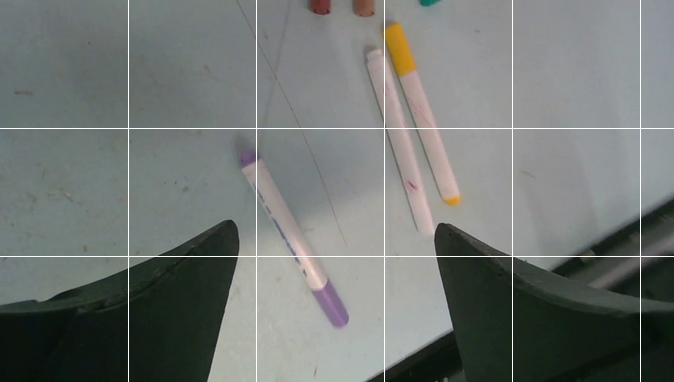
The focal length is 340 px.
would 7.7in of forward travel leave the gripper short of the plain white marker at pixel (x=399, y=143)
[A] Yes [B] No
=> B
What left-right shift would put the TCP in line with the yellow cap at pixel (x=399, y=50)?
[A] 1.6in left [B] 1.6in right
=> B
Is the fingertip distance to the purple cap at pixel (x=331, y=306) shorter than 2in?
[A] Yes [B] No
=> B
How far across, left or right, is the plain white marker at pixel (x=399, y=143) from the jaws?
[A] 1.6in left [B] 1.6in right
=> B
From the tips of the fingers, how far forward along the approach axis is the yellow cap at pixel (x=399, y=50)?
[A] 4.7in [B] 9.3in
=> A
